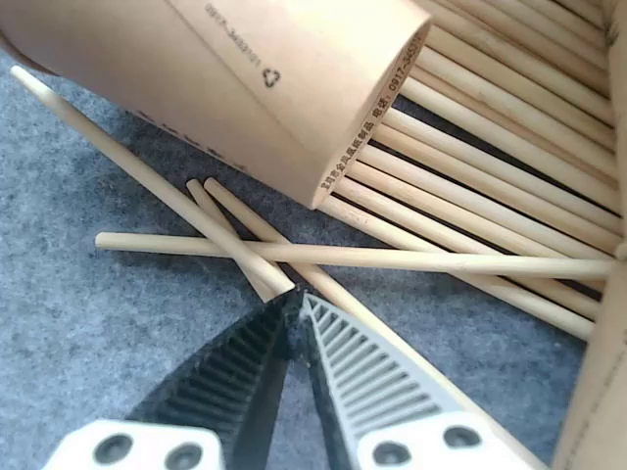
Question: Is the point at (x=461, y=80) at less than 30 cm from the camera?
Answer: Yes

Question: what is distance of the cup at (x=246, y=69) to the camera
In cm, please. Number only.
Answer: 8.8

Question: So how far away from us is the point at (x=564, y=137) in this picture? In cm, please. Number only.
Answer: 12.9

Question: Please determine how far apart the point at (x=41, y=328) and the cup at (x=246, y=69) are. In cm, please. Number only.
Answer: 11.4

Question: Distance of the point at (x=586, y=250) from the lens? In cm, please. Number only.
Answer: 12.8

Question: The point at (x=607, y=257) and the point at (x=461, y=80): distance? In cm, please. Number only.
Answer: 6.6

Question: If I drew a straight line from the point at (x=564, y=137) to the point at (x=586, y=250), how long would it be? In cm, please. Number only.
Answer: 3.3

